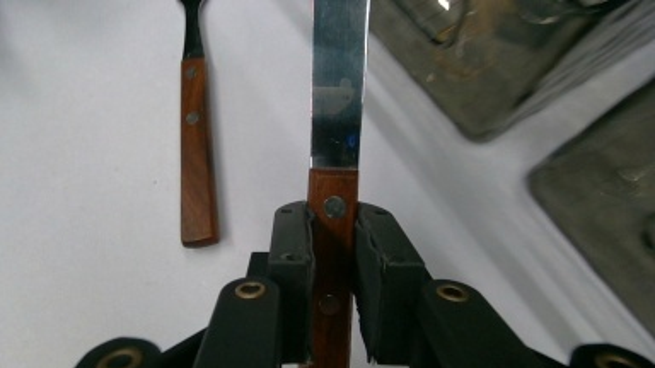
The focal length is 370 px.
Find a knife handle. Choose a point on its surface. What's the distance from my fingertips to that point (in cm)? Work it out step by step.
Where the fingertips would meet: at (322, 226), depth ≈ 11.2 cm
Knife handle: at (198, 203), depth ≈ 16.2 cm
Forward = object depth - fingertip depth = 16.2 - 11.2 = 5.0 cm
Right of the fingertips ≈ -5.0 cm
Down from the fingertips ≈ -0.7 cm
Straight-line distance = √(forward² + right² + down²) = √(5.0² + (-5.0)² + (-0.7)²) = 7.1 cm
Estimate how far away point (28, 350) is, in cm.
15.9
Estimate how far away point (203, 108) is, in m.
0.18
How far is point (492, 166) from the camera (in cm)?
16.3
